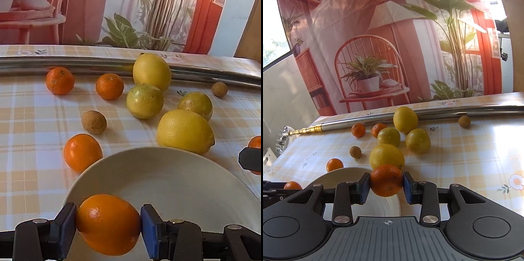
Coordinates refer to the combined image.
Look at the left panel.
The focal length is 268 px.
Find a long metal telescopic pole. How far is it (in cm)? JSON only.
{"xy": [40, 67], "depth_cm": 36.3}
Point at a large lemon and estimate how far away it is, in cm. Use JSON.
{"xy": [184, 131], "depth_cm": 26.6}
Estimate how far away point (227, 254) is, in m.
0.082
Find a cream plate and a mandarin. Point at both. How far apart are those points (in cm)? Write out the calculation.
Cream plate: pixel (183, 190), depth ~ 25.4 cm
Mandarin: pixel (107, 224), depth ~ 12.8 cm
Offset in the image plane ~ 7.5 cm
Depth offset = 25.4 - 12.8 = 12.6 cm
Distance = sqrt(offset in the image plane**2 + depth offset**2) = sqrt(7.5**2 + 12.6**2) = 14.7 cm
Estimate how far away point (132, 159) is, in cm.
25.0
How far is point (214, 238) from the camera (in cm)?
9.3
